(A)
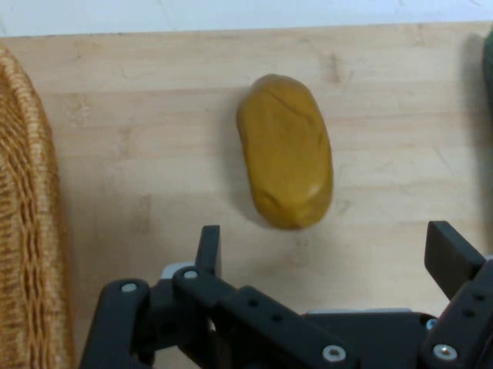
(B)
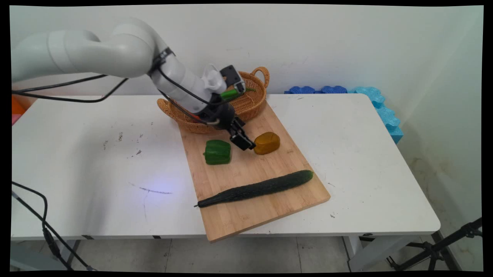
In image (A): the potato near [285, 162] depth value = 24.7 cm
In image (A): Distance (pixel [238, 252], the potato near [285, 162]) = 7.1 cm
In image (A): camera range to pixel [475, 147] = 30.4 cm
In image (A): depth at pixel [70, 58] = 32.6 cm
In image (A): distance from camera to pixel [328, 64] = 32.3 cm
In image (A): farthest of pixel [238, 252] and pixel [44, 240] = pixel [238, 252]
